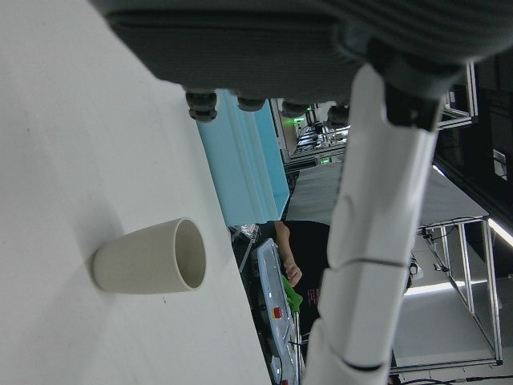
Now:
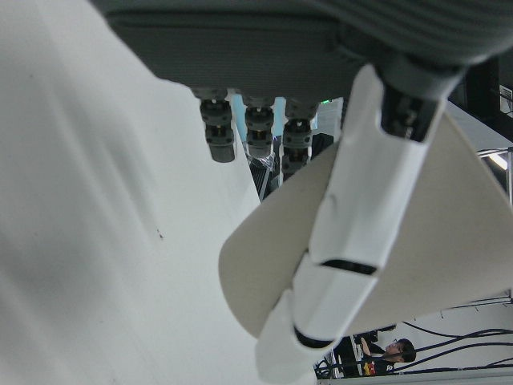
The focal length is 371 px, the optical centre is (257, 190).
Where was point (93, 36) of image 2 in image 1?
[137, 192]
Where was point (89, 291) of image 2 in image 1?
[128, 330]
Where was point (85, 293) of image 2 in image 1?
[127, 331]
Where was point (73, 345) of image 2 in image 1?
[120, 357]
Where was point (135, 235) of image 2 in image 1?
[151, 300]
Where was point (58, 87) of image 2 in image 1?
[120, 226]
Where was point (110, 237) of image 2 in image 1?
[139, 302]
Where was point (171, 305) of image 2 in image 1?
[169, 342]
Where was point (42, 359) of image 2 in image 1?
[108, 361]
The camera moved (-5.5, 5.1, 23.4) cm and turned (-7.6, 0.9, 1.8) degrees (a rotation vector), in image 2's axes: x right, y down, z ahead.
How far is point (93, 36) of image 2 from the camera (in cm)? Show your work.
In image 1: (137, 192)
Lens distortion: small
Corrected for the turn = (137, 192) rotated by (7.6, -0.9, -1.8) degrees = (129, 146)
Parallax in y = 146 − 36 = 110 px
Pixels from centre = 146 − 190 = -44 px
Depth = (focal length × move down − pixels from centre × move ahead) ÷ parallax = (371 × 5.1 − (-44) × 23.4) ÷ 110 = (1892.1 − (-1029.6)) ÷ 110 = 2921.7 ÷ 110 = 26.6 cm
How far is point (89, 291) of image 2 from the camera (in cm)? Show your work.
In image 1: (128, 330)
Lens distortion: small
Corrected for the turn = (128, 330) rotated by (7.6, -0.9, -1.8) degrees = (130, 281)
Parallax in x = 130 − 89 = 41 px
Pixels from centre = 130 − 257 = -127 px
Depth = (focal length × move right − pixels from centre × move ahead) ÷ parallax = (371 × (-5.5) − (-127) × 23.4) ÷ 41 = (-2040.5 − (-2971.8)) ÷ 41 = 931.3 ÷ 41 = 22.7 cm
